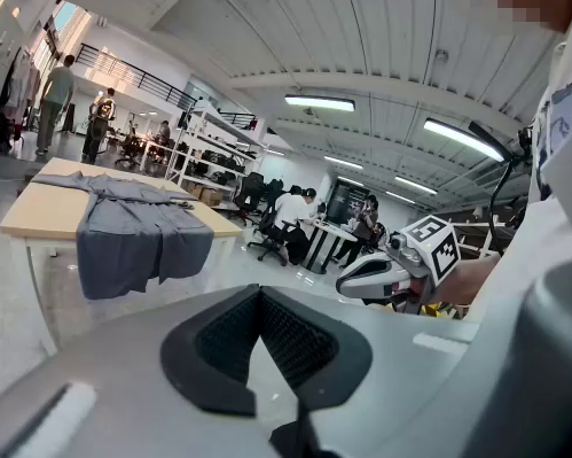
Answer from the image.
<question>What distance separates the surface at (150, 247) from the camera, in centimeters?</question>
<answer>I'd estimate 50.1 cm.</answer>
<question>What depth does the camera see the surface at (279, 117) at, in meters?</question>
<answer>The surface at (279, 117) sits about 4.182 m away.</answer>
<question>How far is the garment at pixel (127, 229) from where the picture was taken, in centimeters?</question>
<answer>Estimated at 42.5 cm.</answer>
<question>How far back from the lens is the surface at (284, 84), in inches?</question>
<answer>Somewhere near 89.7 in.</answer>
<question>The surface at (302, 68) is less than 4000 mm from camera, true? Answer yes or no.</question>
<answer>yes</answer>
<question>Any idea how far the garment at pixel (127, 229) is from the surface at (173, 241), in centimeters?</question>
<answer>About 17.9 cm.</answer>
